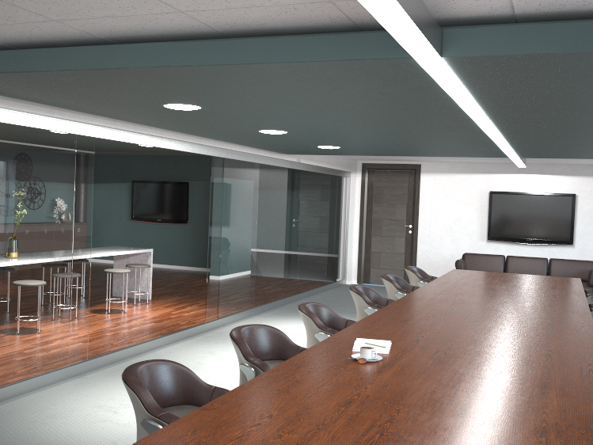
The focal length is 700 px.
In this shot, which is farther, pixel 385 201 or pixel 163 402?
pixel 385 201

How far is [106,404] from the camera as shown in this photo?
4771 mm

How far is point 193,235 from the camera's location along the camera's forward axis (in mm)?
13601

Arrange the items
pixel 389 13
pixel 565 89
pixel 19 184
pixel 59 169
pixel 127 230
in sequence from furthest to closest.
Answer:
pixel 127 230 > pixel 59 169 > pixel 19 184 > pixel 565 89 > pixel 389 13

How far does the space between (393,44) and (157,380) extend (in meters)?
1.67

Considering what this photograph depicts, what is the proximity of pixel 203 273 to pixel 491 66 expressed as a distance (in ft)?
34.8

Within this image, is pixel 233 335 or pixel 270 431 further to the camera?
pixel 233 335

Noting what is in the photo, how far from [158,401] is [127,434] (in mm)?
1535

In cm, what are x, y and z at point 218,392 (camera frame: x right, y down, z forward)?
(-32, 70, 290)

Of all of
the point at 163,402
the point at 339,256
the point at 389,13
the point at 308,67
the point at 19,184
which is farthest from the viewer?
the point at 339,256

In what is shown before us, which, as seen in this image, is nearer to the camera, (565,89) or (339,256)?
(565,89)

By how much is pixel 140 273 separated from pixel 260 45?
264 inches

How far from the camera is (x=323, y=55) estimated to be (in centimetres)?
297

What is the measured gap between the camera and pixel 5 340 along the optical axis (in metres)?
4.74

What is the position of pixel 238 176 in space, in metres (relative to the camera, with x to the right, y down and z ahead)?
(-0.67, -0.53, 8.09)

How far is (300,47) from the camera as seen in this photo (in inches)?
118

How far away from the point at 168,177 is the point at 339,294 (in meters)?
4.67

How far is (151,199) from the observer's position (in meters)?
13.8

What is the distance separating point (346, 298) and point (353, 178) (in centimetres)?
259

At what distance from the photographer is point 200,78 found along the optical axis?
11.5 ft

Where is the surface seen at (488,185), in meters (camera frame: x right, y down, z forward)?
(3.16, -0.61, 11.67)

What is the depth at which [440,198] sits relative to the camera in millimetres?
11942

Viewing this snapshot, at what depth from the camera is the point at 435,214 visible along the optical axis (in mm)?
11971
